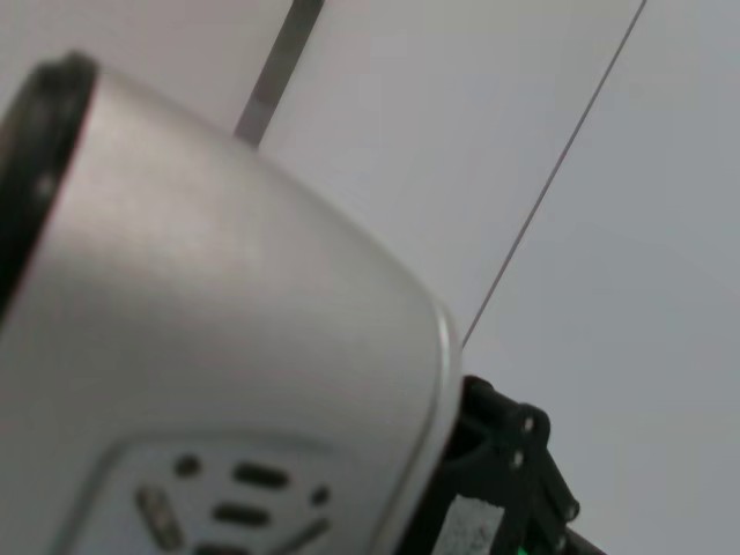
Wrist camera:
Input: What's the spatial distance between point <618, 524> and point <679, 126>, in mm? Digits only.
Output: 242
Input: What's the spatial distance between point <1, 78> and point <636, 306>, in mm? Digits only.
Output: 475
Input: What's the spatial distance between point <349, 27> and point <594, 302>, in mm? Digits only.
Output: 307
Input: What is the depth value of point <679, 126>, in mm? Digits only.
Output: 432
